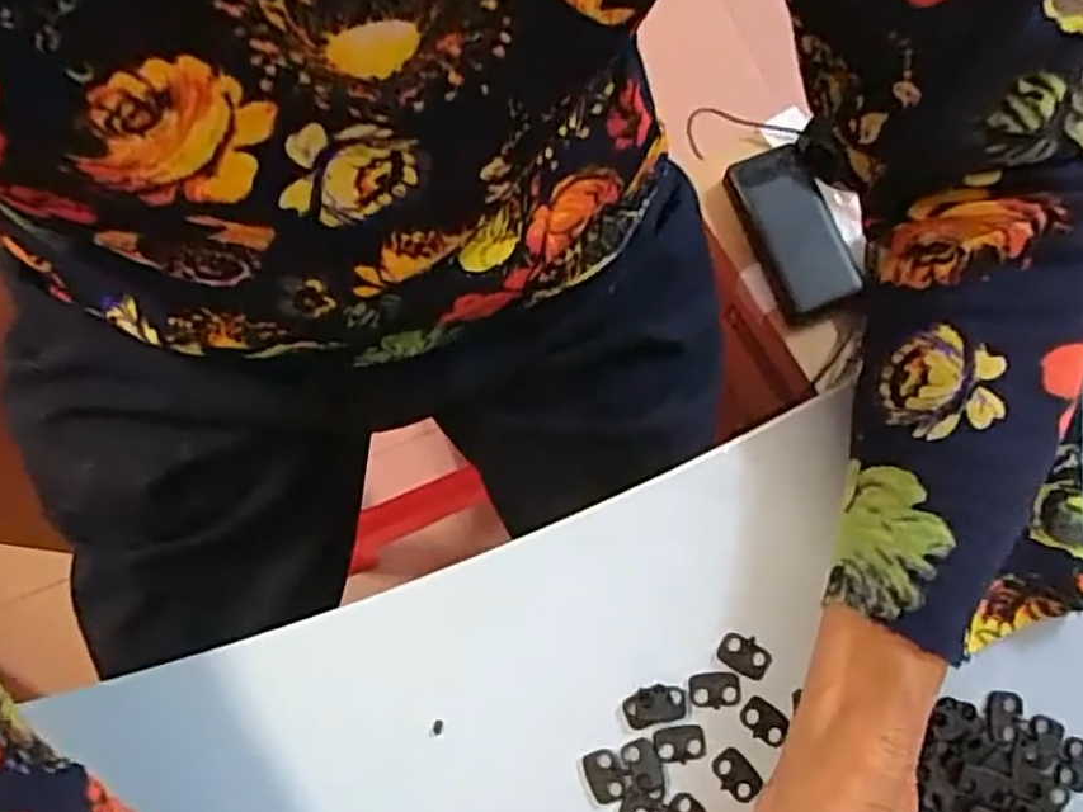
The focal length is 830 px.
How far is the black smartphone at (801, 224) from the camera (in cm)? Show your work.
Edge pixels: (756, 154), (830, 313)
True span parallel to the image plane ≈ 15.9 cm
Apparent span = sqrt((830 - 756)^2 + (313 - 154)^2) = 175 px
Depth = focal length * true span / apparent span = 830 * 15.9 / 175 = 75.4 cm
